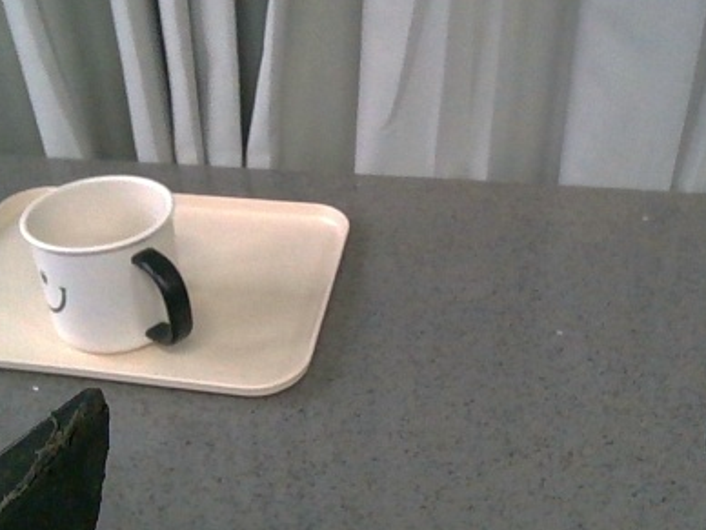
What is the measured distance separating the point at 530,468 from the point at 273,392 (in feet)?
0.515

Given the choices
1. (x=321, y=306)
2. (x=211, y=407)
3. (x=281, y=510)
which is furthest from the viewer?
(x=321, y=306)

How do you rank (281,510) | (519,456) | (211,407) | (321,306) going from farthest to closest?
1. (321,306)
2. (211,407)
3. (519,456)
4. (281,510)

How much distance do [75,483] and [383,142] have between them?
1.972 ft

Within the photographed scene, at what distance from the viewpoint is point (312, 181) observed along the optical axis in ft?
2.258

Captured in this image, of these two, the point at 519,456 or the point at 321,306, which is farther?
the point at 321,306

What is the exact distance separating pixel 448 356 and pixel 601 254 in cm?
18.2

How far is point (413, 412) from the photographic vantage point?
0.432m

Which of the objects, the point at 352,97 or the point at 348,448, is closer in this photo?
the point at 348,448

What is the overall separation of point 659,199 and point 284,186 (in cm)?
34.2

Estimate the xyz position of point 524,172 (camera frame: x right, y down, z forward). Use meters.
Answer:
(0.164, -0.089, 0.689)

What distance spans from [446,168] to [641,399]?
0.310m

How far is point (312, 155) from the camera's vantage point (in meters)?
0.714

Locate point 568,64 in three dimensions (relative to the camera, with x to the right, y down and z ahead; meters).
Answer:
(0.185, -0.172, 0.619)

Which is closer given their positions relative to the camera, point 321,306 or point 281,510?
point 281,510

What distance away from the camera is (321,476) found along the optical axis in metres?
0.392

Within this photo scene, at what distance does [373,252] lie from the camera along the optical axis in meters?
0.580

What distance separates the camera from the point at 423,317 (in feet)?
1.667

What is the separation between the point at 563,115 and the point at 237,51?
0.300 meters

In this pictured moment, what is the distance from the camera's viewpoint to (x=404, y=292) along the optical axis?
53.4 cm

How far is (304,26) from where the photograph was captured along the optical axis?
64.0cm

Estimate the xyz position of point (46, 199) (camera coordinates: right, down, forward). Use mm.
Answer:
(-203, -43, 476)

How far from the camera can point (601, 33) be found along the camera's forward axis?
58.2 cm
